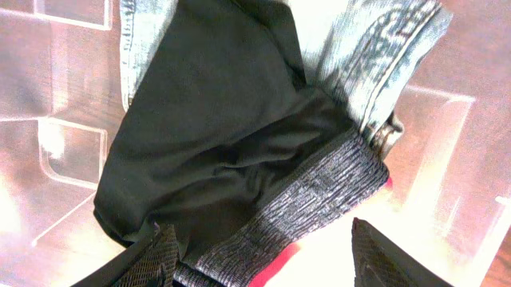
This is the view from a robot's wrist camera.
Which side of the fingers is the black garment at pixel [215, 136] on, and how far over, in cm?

left 3.1

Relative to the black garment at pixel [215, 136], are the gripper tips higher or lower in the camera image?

lower

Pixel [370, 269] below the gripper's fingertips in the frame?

yes

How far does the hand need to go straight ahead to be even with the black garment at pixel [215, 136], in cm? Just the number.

12.2

